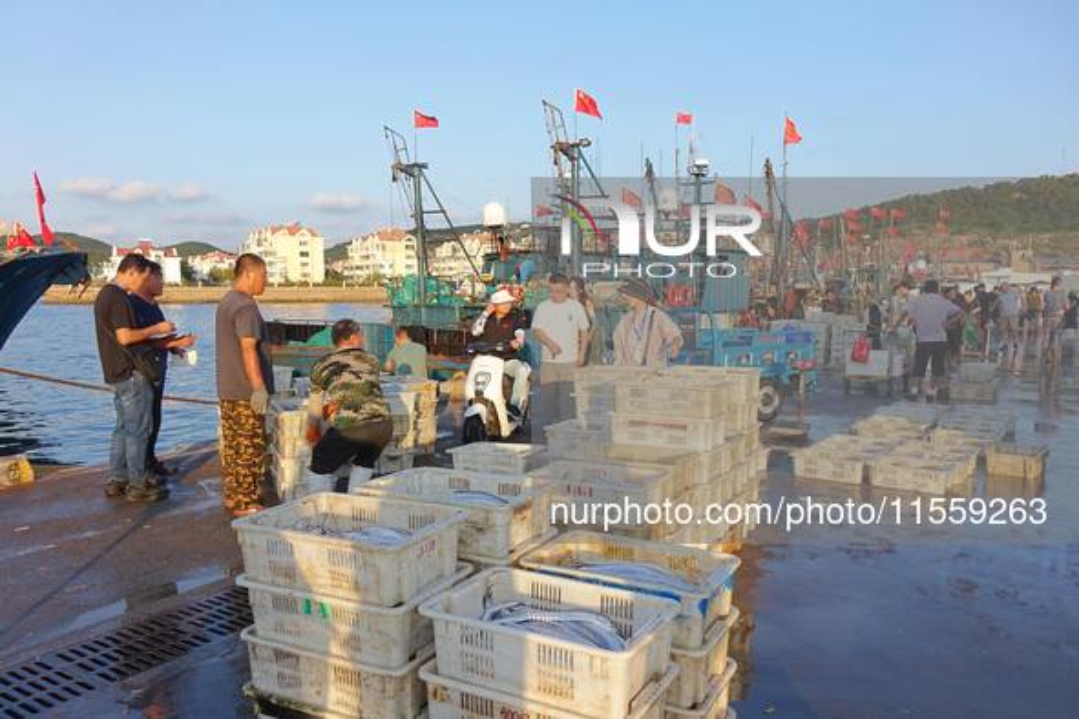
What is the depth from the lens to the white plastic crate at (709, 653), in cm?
312.7
